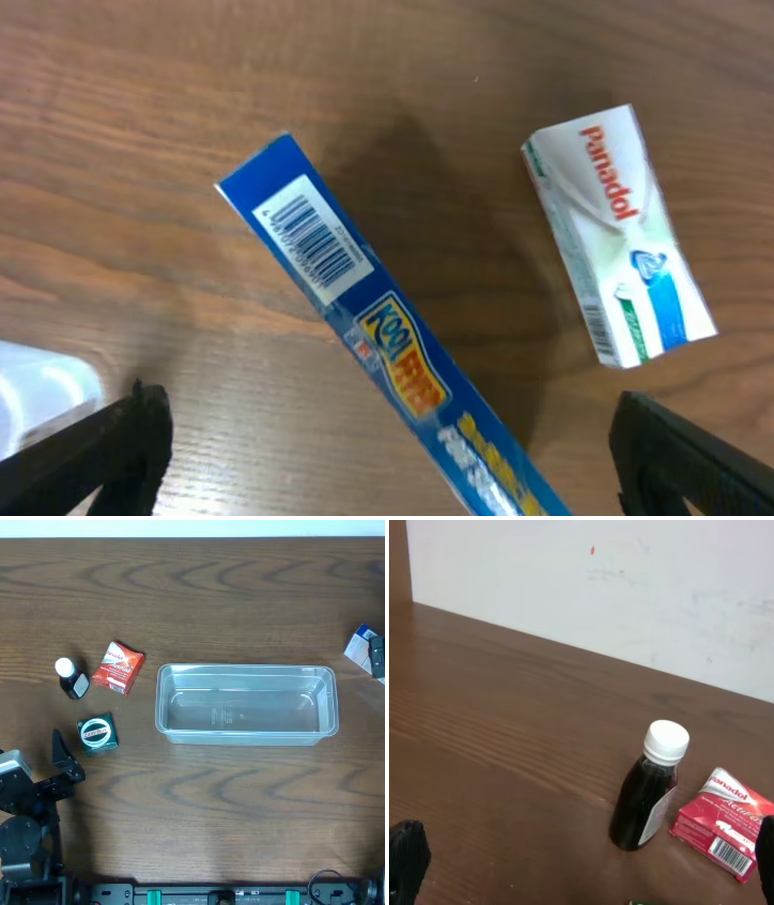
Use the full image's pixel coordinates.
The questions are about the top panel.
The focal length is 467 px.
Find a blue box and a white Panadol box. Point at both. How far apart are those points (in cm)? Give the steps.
Blue box: pixel (368, 345), depth ≈ 13.0 cm
White Panadol box: pixel (622, 237), depth ≈ 21.7 cm
Offset across the image ≈ 12.0 cm
Depth offset = 21.7 - 13.0 = 8.7 cm
Distance = √(offset across the image² + depth offset²) = √(12.0² + 8.7²) = 14.8 cm
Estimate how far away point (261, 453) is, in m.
0.22
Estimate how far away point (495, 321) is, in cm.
23.9
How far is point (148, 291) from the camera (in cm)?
22.3
